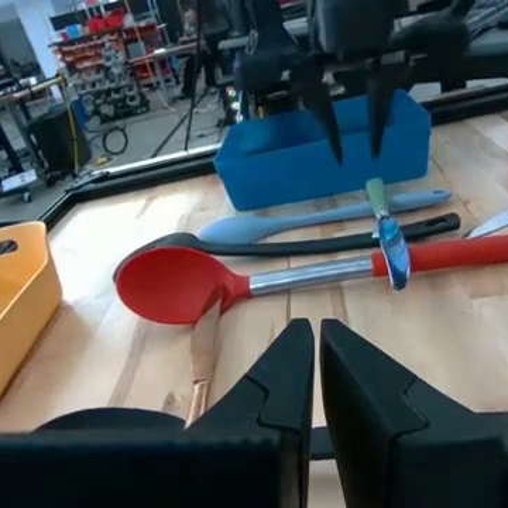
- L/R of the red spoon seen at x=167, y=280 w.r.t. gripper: Left
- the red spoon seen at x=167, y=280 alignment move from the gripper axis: 0.10 m left / 0.09 m down
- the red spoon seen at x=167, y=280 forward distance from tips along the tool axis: 0.26 m
